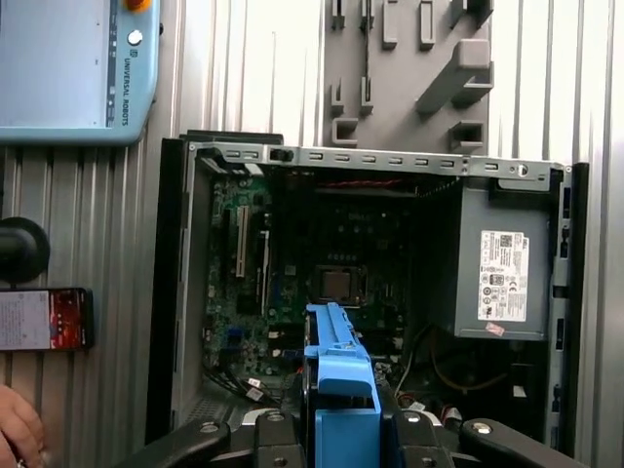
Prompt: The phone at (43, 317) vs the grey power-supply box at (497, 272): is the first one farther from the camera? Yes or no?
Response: Yes

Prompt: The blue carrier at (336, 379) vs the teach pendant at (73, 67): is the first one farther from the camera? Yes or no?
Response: No

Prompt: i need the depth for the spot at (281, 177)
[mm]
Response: 465

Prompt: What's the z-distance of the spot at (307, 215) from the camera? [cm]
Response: 47.3

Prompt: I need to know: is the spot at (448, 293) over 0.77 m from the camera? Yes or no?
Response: No

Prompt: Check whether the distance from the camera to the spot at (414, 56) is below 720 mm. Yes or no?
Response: Yes

